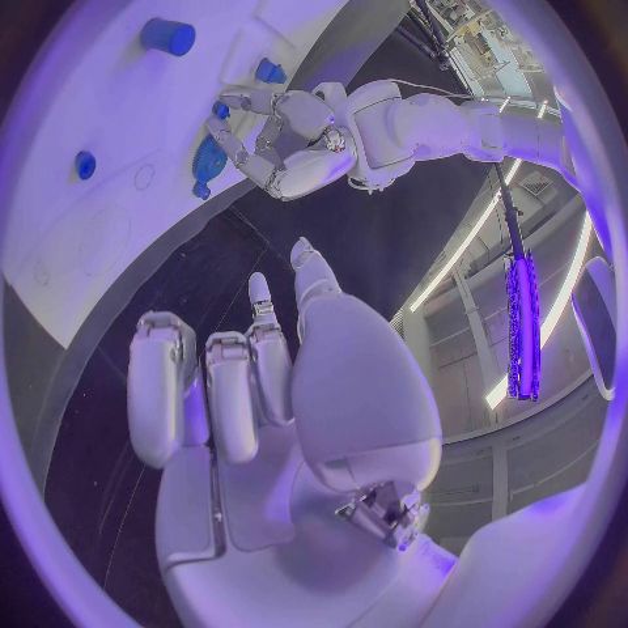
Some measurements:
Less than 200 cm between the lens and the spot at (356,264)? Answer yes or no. Yes.
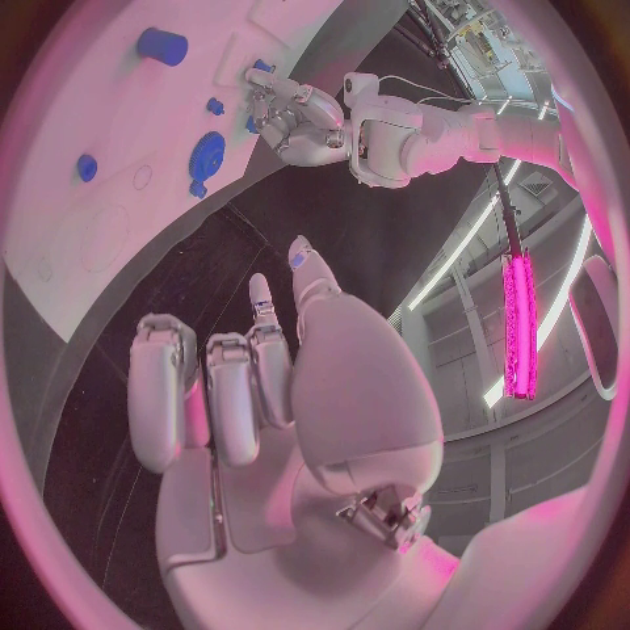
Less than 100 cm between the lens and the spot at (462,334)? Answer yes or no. No.
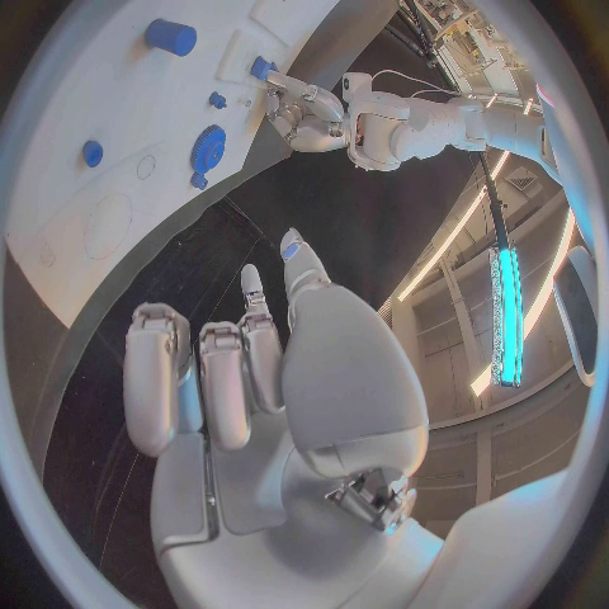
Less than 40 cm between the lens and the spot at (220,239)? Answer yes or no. No.
